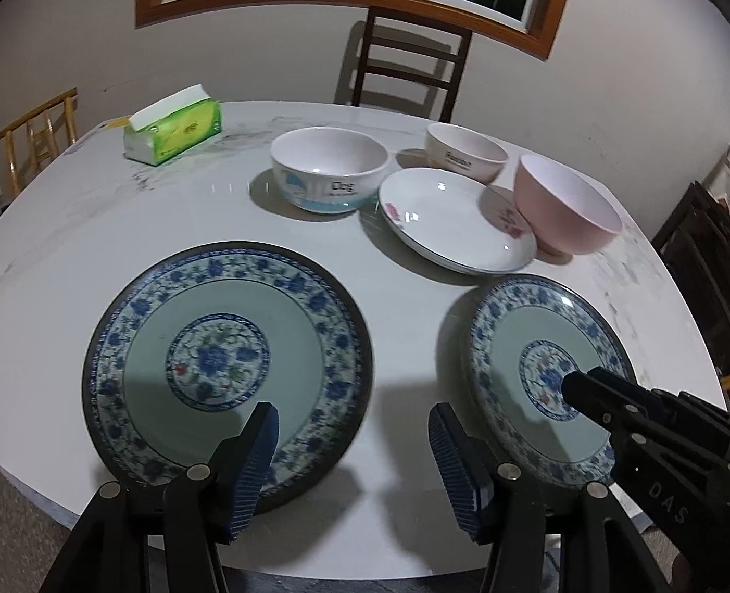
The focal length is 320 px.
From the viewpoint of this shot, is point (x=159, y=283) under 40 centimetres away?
Yes
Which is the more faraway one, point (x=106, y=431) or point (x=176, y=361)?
Point (x=176, y=361)
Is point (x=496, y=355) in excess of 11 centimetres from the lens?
Yes
